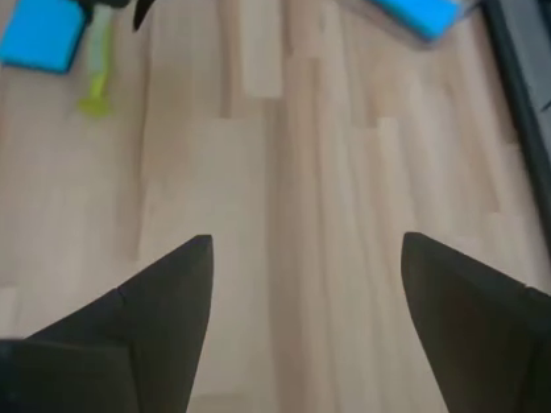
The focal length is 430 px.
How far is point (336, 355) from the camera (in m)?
0.35
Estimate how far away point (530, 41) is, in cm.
167.2
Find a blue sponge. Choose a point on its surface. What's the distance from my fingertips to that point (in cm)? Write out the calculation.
Where the fingertips would meet: at (311, 251), depth ≈ 10.9 cm
Blue sponge: at (38, 44), depth ≈ 40.4 cm
Forward = object depth − fingertip depth = 40.4 − 10.9 = 29.5 cm
Right of the fingertips ≈ -23.0 cm
Down from the fingertips ≈ -14.6 cm
Straight-line distance = √(forward² + right² + down²) = √(29.5² + (-23.0)² + (-14.6)²) = 40.2 cm
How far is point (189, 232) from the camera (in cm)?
37.2
